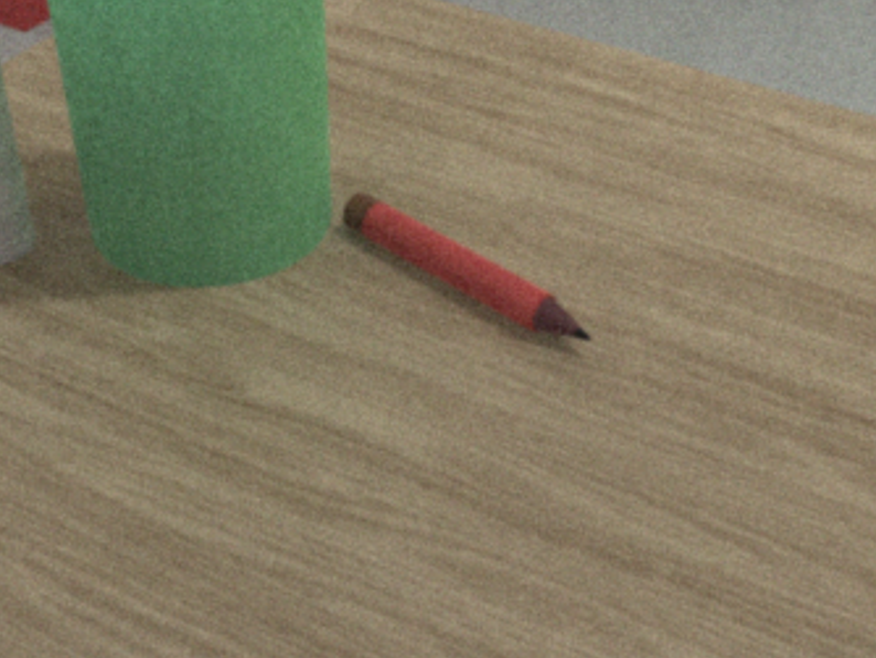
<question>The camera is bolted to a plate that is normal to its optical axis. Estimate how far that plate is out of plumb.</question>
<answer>around 39 degrees</answer>
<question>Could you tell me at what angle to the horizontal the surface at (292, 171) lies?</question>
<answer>around 89 degrees</answer>
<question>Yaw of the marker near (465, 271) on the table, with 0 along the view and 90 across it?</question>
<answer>around 47 degrees</answer>
